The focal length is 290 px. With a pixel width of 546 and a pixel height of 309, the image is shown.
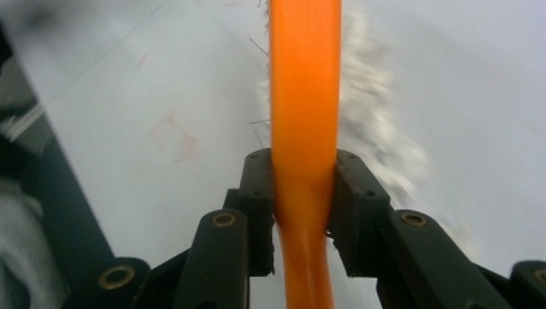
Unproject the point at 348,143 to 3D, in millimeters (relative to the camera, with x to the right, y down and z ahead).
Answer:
(58, -9, 226)

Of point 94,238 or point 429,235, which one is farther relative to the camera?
point 94,238

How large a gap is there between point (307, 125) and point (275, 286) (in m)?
0.16

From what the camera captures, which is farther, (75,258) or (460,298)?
(75,258)

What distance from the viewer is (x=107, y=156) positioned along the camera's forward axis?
277 millimetres

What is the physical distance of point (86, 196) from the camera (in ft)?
0.90

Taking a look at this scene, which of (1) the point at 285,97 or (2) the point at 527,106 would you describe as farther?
(2) the point at 527,106

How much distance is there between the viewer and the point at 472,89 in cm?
21.4

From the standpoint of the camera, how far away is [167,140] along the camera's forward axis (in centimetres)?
26.6

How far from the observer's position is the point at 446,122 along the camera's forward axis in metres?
0.21

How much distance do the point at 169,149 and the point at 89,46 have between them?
0.543ft

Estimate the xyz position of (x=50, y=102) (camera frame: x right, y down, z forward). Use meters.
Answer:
(-0.237, -0.055, 0.310)

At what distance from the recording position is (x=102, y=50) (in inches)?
12.27

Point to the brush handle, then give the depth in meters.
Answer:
(303, 117), 0.090 meters

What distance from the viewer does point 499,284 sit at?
0.06m

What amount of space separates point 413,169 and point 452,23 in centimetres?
12.2

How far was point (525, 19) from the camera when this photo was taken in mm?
217

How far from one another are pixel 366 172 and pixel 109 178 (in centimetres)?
25.7
